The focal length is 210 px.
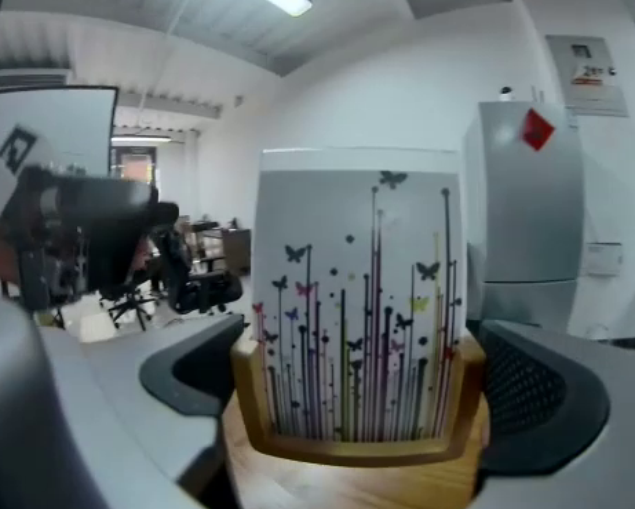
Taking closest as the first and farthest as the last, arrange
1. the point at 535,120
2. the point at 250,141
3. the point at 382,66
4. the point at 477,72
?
1. the point at 535,120
2. the point at 477,72
3. the point at 382,66
4. the point at 250,141

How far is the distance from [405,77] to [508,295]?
5.524 feet

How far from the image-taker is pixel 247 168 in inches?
107.66

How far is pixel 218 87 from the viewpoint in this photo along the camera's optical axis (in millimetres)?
2268

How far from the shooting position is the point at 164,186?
141.79 inches

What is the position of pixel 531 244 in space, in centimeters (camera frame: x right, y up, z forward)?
(92.9, 0.6, 63.0)

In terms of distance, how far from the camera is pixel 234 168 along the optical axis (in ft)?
9.662

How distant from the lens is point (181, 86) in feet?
6.963

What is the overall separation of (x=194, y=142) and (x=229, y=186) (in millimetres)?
1601

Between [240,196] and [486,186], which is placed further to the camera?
[240,196]

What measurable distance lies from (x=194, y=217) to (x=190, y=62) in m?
2.817

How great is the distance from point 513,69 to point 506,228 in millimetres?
1214

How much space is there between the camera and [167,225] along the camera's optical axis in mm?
1372

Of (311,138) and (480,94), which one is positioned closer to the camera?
(480,94)

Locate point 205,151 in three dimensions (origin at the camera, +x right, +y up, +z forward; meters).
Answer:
(-2.177, 1.854, 3.502)

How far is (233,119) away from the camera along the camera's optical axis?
2.761 meters

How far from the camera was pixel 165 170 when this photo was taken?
11.613ft
